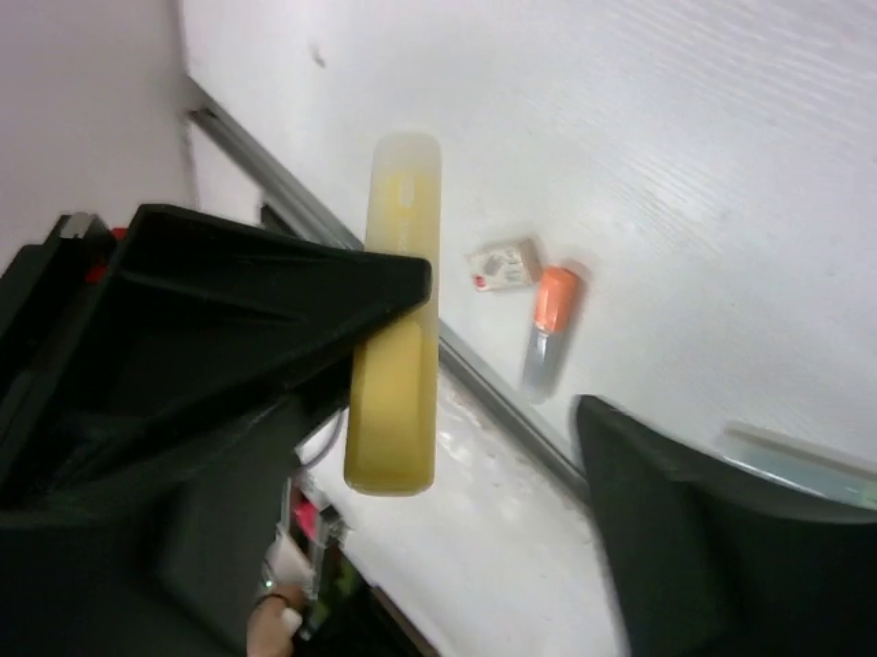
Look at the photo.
(1) How far is the yellow highlighter at pixel (391,430) laterally from where the fingertips are? A rough figure will do.
Solution: Should be 11 millimeters left.
(2) Should the hand be moved left or right to match up with the orange highlighter at pixel (558,286)?
Solution: Right for the orange highlighter at pixel (558,286).
